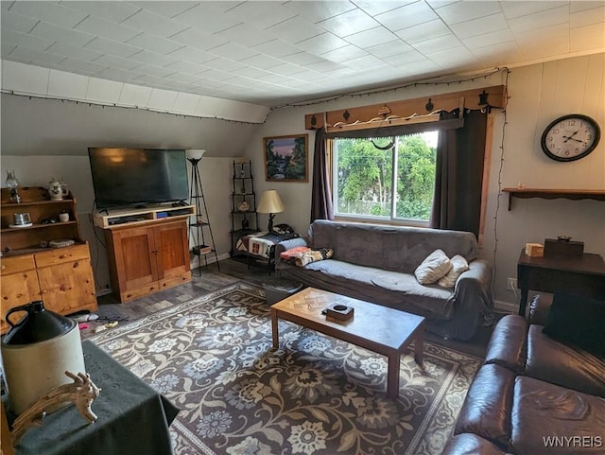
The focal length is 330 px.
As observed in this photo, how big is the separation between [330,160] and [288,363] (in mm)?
2739

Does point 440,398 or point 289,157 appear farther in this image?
point 289,157

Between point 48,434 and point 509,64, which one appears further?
point 509,64

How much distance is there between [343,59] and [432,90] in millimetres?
1297

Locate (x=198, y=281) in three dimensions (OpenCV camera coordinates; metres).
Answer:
(-1.41, 0.73, 4.40)

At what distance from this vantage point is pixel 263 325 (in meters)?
3.12

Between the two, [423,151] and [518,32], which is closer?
[518,32]

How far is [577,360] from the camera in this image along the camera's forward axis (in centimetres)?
171

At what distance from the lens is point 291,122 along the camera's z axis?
4672 millimetres

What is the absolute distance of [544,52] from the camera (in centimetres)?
265

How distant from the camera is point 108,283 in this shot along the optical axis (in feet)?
13.3

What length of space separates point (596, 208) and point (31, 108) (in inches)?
200

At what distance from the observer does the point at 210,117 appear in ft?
14.2

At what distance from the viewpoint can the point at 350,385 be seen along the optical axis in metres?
2.28

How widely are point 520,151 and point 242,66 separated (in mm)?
2659

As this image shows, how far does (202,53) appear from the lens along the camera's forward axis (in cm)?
246

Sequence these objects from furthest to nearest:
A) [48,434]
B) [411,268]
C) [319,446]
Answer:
[411,268]
[319,446]
[48,434]

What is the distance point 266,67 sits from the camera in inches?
112

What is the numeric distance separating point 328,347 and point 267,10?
2.43 metres

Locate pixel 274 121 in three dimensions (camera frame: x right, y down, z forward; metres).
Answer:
(-0.42, -1.58, 4.88)

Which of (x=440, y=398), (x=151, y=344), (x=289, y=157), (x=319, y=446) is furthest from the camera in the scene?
(x=289, y=157)

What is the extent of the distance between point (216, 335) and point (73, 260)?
1.70 meters

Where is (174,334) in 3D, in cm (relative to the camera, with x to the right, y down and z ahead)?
(-118, 98, 300)
